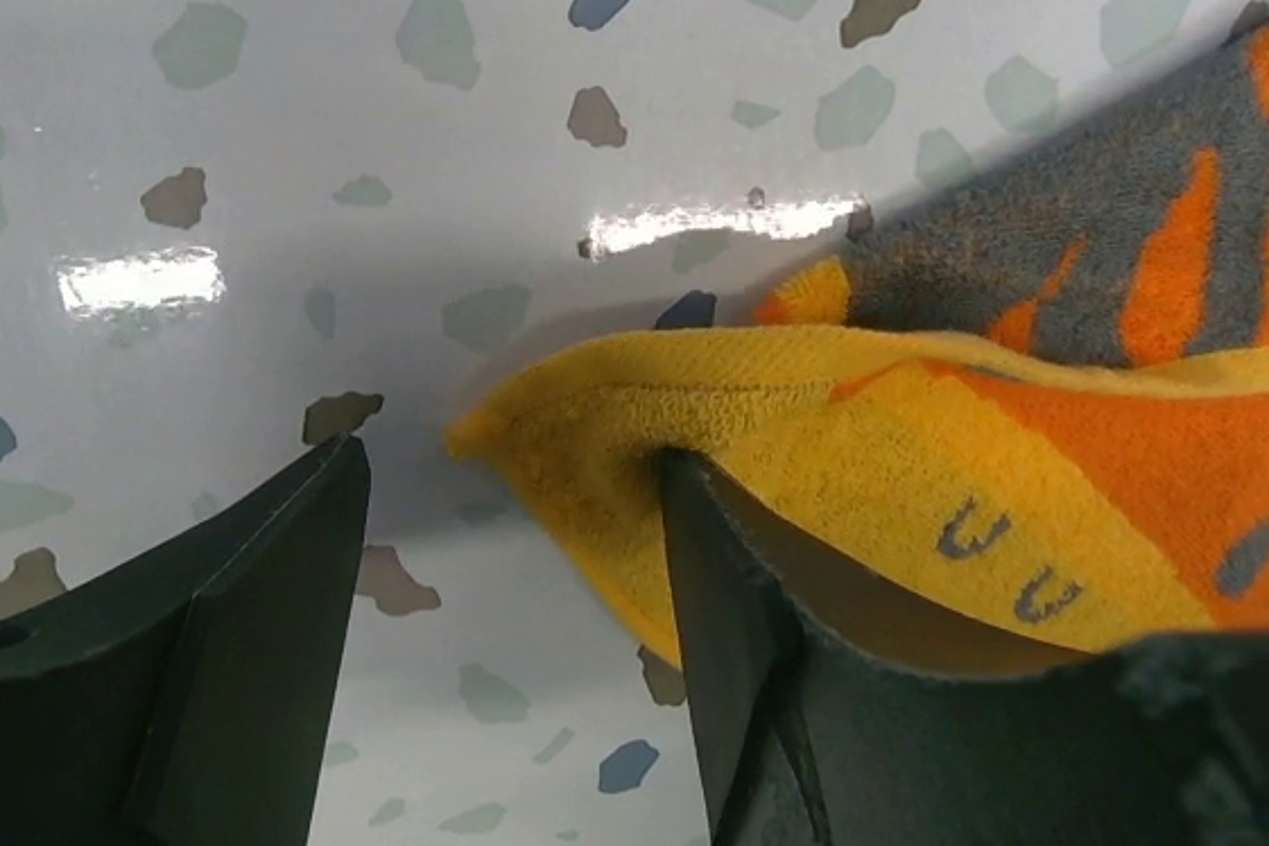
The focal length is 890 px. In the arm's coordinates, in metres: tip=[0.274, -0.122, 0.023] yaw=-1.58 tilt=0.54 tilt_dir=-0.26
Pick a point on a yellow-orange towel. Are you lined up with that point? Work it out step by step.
Yellow-orange towel: pixel (1075, 505)
Spot straight below the gripper: (506, 436)
Gap right in the image ≈ 0.119 m
Gap up in the image ≈ -0.024 m
Image right, in the arm's axes = (cos(yaw), sin(yaw)) = (cos(-1.58), sin(-1.58)) = (-0.009, -1.000)
Image up, in the arm's axes = (-sin(yaw), cos(yaw)) = (1.000, -0.009)
Move = gap right × image right + gap up × image up = 0.119 × (-0.009, -1.000) + (-0.024) × (1.000, -0.009) = (-0.025, -0.119) m
Target = tip + move = (0.274, -0.122) + (-0.025, -0.119) = (0.249, -0.241) m
Length of the move = √((-0.025)² + (-0.119)²) = 0.122 m
Lined up (within 0.02 m)? 0.122 ≥ 0.02, so no
